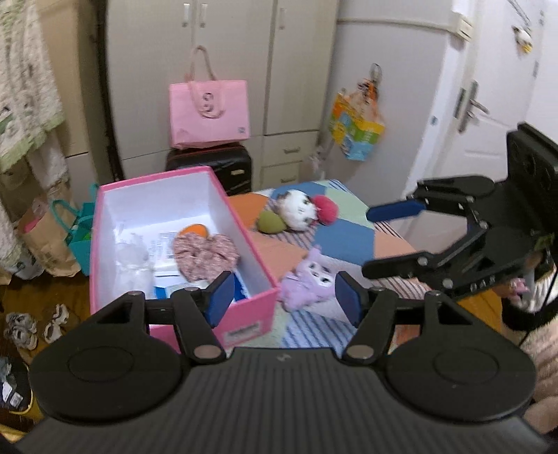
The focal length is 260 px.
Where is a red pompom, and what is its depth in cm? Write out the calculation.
Position in the image: (326, 209)
Edge pixels: (322, 194), (330, 224)
Span in pixels = √((330 - 322)² + (224 - 194)²) = 31 px
Real span ≈ 6.5 cm
Depth = focal length · real span / span in pixels = 260 · 6.5 / 31 = 54.5 cm
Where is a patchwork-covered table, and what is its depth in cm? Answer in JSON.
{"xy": [348, 241], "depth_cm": 50.5}
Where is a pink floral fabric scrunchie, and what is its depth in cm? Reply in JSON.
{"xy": [205, 253], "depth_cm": 37.1}
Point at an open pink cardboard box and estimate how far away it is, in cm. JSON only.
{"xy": [251, 307], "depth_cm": 26.4}
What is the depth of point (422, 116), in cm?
80.5
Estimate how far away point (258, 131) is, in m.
1.251
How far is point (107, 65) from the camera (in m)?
0.710
